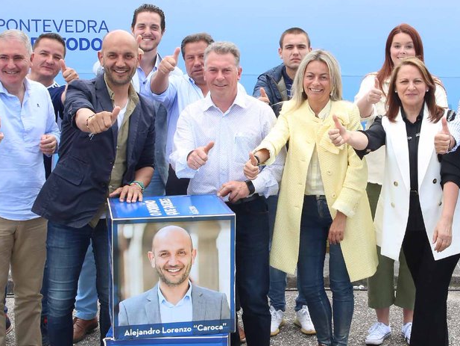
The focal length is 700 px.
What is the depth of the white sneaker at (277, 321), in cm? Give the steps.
Opposite edges: (273, 307), (274, 336)
Actual size parallel to the image plane ~ 19.2 cm
Size in pixels = sqrt((274 - 273)**2 + (336 - 307)**2) = 29 px
Distance from the camera = focal length * actual size / size in pixels = 700 * 19.2 / 29 = 463.4 cm
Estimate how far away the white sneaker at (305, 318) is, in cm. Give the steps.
Opposite edges: (302, 305), (312, 335)
Actual size parallel to the image plane ~ 20.2 cm
Size in pixels = sqrt((312 - 302)**2 + (335 - 305)**2) = 32 px
Distance from the camera = focal length * actual size / size in pixels = 700 * 20.2 / 32 = 441.9 cm
